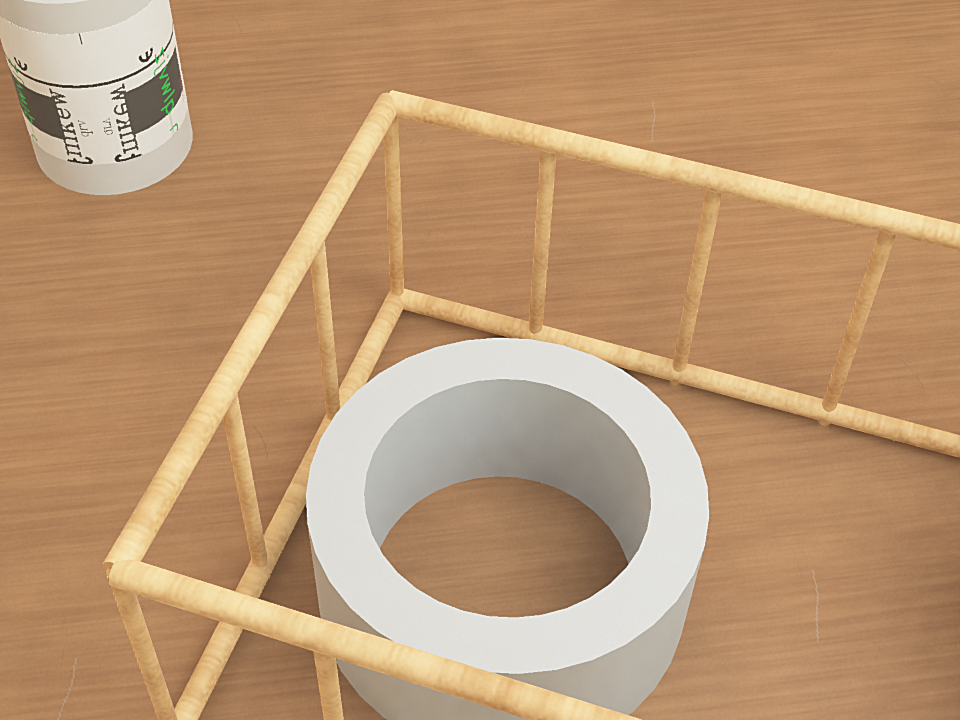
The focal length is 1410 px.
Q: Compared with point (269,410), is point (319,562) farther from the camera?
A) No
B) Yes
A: A) No
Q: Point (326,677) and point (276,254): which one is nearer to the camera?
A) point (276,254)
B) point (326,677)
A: B) point (326,677)
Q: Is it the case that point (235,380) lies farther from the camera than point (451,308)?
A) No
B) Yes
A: A) No
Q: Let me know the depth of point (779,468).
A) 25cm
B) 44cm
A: B) 44cm
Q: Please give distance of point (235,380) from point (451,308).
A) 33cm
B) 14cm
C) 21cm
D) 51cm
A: B) 14cm
